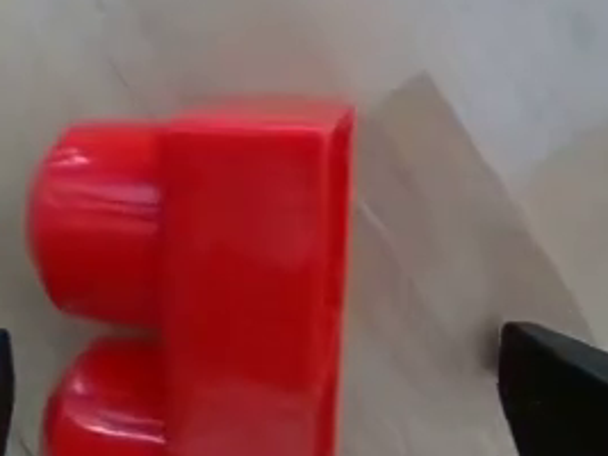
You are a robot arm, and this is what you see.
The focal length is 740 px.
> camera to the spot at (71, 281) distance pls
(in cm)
8.7 cm from the camera.
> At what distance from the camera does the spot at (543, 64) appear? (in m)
The depth is 0.106 m.
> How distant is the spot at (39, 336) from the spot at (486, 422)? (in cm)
Around 7.3 cm, point to point.
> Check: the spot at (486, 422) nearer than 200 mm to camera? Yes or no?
yes
